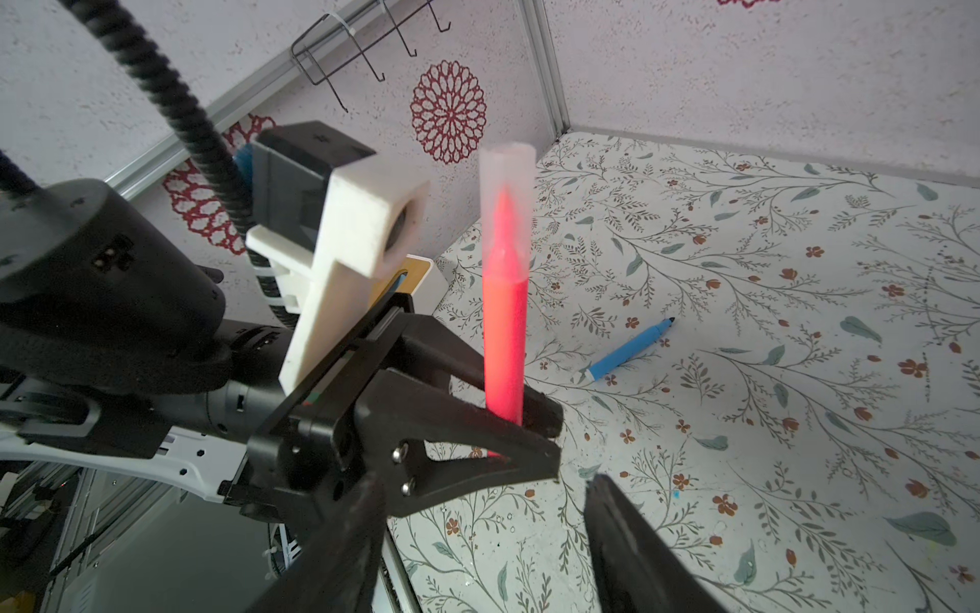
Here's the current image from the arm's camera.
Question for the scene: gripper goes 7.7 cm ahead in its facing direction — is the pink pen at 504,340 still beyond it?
no
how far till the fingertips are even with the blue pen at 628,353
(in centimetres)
27.3 cm
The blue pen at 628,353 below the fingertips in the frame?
no
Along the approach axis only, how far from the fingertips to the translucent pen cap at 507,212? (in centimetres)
3.5 cm
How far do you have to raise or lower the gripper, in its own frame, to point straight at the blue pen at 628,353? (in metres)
down 0.151 m
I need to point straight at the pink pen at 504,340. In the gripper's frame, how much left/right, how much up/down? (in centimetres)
right 0.7 cm / up 2.3 cm
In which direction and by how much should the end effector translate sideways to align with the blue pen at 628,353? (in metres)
right 0.173 m
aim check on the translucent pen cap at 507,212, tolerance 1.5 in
no
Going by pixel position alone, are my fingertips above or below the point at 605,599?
above
